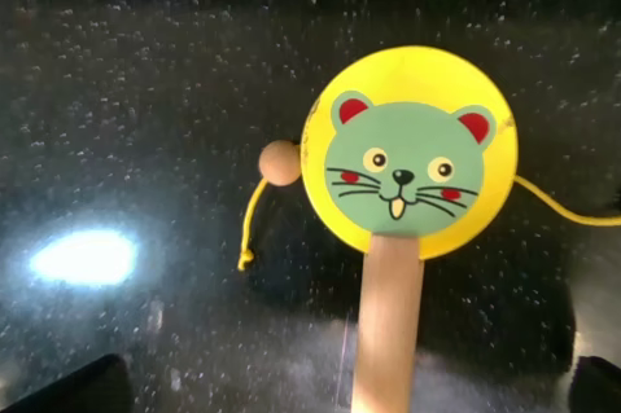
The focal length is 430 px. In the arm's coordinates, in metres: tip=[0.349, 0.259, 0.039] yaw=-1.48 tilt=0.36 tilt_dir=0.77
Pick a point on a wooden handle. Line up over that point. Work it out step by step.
Wooden handle: at (383, 350)
Where the gripper would land: (341, 339)
Offset right in the image ≈ 0.014 m
Offset up in the image ≈ 0.008 m (as if seen from straight overhead; perspective puts the point's pixel below the landing spot)
Image right, in the arm's axes = (cos(yaw), sin(yaw)) = (cos(-1.48), sin(-1.48)) = (0.091, -0.996)
Image up, in the arm's axes = (-sin(yaw), cos(yaw)) = (0.996, 0.091)
Move = offset right · image right + offset up · image up = 0.014 · (0.091, -0.996) + 0.008 · (0.996, 0.091) = (0.009, -0.013) m
Target = tip + move = (0.349, 0.259) + (0.009, -0.013) = (0.358, 0.246) m
Distance to move = √(0.009² + (-0.013)²) = 0.016 m
Lined up before moving (within 0.02 m)? 0.016 < 0.02, so yes
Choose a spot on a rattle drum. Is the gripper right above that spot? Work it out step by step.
Rattle drum: at (405, 154)
Where the gripper would land: (341, 339)
Offset right in the image ≈ 0.016 m
Offset up in the image ≈ 0.052 m
Image right, in the arm's axes = (cos(yaw), sin(yaw)) = (cos(-1.48), sin(-1.48)) = (0.091, -0.996)
Image up, in the arm's axes = (-sin(yaw), cos(yaw)) = (0.996, 0.091)
Move = offset right · image right + offset up · image up = 0.016 · (0.091, -0.996) + 0.052 · (0.996, 0.091) = (0.053, -0.011) m
Target = tip + move = (0.349, 0.259) + (0.053, -0.011) = (0.402, 0.248) m
Distance to move = √(0.053² + (-0.011)²) = 0.054 m
Lined up (within 0.02 m)? 0.054 ≥ 0.02, so no
